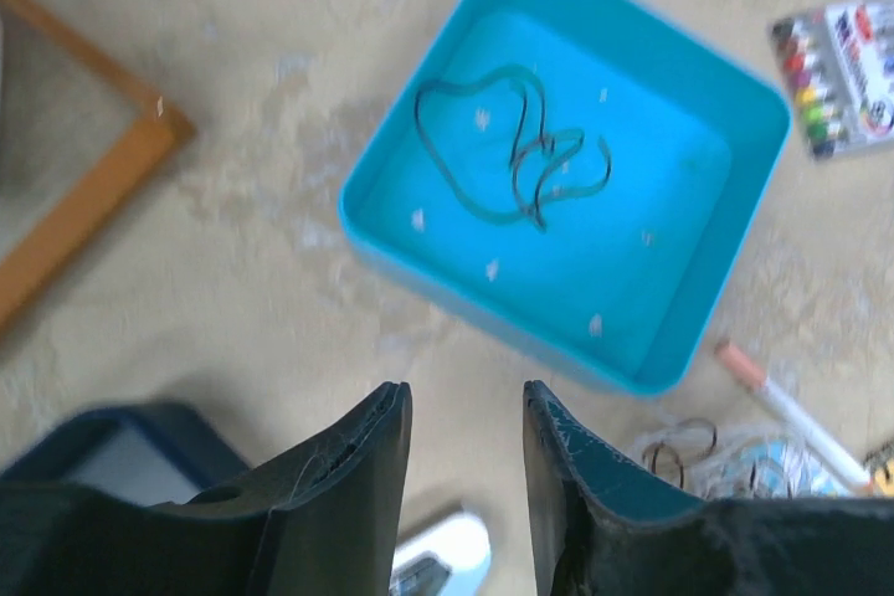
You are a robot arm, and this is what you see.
What is the lateral distance, with direction, from the gripper tips to the marker pack?
26.9 cm to the right

How far to go forward till I'm level with the marker pack?
26.6 cm

